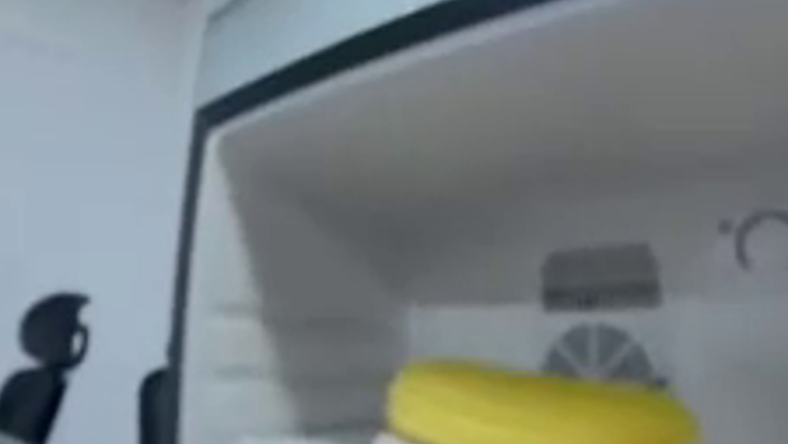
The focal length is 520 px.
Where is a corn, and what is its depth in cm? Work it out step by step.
Pixel: (453, 410)
Opposite edges: (391, 402), (696, 442)
Size in the image = √((696 − 391)² + (442 − 402)²) = 308 px
Physical size ≈ 14.2 cm
Depth = focal length × physical size ÷ size in the image = 520 × 14.2 ÷ 308 = 24.0 cm
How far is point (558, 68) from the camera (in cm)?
20.8
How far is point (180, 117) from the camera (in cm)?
186.0
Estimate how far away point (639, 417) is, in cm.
21.3
